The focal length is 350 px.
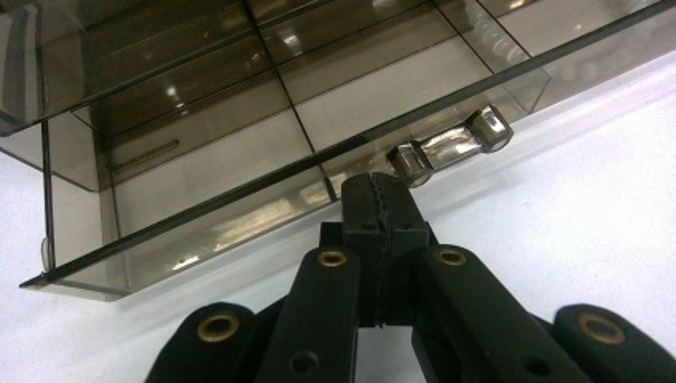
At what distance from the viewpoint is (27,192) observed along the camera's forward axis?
138 mm

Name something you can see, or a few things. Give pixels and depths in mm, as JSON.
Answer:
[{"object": "smoky organizer box", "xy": [239, 120], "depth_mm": 136}]

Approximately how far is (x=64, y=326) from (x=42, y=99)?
73 millimetres

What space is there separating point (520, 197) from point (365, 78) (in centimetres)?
7.1

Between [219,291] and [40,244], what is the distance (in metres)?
0.075

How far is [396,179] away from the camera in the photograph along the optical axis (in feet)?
0.299

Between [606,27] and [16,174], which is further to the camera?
[16,174]

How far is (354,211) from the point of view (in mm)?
79

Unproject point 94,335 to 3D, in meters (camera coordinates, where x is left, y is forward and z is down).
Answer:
(0.078, 0.111, 0.046)

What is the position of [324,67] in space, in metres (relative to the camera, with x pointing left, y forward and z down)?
(0.006, 0.139, -0.050)

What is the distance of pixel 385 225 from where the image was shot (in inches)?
2.93

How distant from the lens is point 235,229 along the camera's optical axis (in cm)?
9.2

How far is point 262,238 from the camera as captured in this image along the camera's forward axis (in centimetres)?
11.5

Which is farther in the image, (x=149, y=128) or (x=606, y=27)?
(x=149, y=128)

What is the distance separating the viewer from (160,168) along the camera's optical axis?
133 mm

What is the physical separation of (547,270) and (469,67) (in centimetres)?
7.8

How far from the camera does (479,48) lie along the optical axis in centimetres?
13.4
